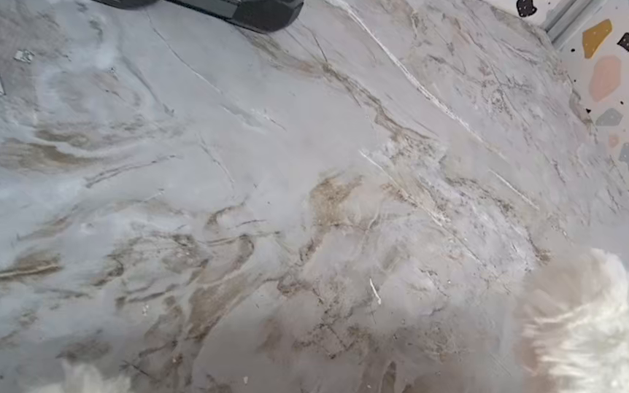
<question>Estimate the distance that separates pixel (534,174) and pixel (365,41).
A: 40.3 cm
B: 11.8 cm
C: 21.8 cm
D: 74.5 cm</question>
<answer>C</answer>
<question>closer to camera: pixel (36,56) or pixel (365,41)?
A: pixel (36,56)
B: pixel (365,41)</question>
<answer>A</answer>
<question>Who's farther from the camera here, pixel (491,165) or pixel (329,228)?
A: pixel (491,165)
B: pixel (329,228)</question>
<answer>A</answer>
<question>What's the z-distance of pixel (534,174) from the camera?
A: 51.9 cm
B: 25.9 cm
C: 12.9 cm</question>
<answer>A</answer>
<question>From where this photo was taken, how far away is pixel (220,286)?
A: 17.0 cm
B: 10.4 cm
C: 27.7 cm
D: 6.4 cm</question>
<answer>C</answer>
